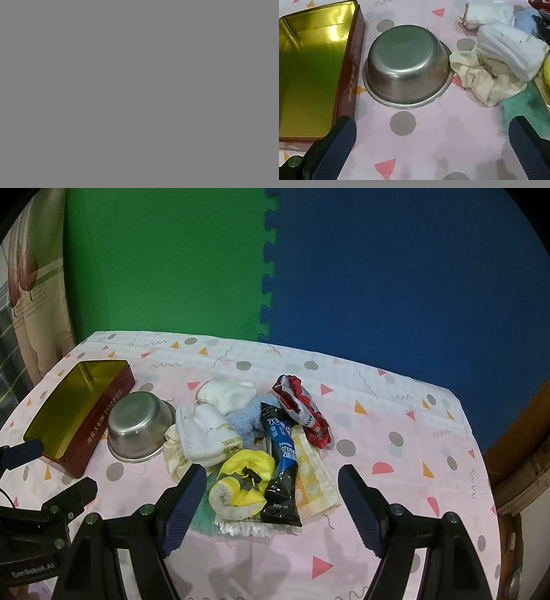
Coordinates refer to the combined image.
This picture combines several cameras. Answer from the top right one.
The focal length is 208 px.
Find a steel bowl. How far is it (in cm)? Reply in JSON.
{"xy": [408, 66], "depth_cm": 24.0}
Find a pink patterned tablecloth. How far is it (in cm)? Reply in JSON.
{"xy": [427, 169], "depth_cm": 20.0}
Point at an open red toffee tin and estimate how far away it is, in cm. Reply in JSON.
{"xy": [299, 68], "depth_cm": 29.4}
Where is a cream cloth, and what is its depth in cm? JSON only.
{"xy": [481, 76], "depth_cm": 24.2}
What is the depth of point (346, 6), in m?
0.32
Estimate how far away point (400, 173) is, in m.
0.20
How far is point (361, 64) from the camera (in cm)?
29.7
